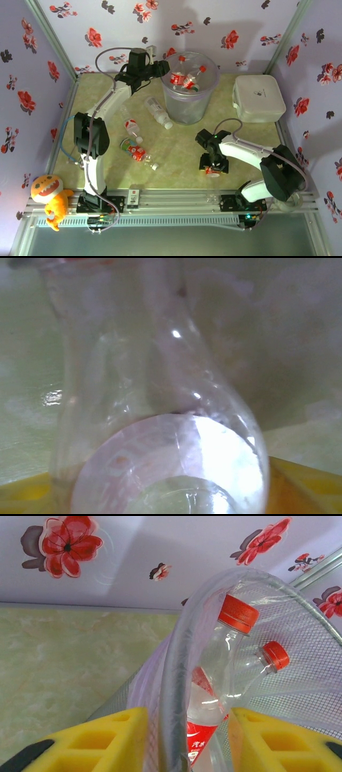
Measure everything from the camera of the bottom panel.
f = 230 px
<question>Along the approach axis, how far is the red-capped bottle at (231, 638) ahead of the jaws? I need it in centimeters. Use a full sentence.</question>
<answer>The fingertips would draw even with the red-capped bottle at (231, 638) after a forward move of 6.6 cm.</answer>
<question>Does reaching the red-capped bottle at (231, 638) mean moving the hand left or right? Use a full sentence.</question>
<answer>Relative to the gripper, the red-capped bottle at (231, 638) is on the right.</answer>
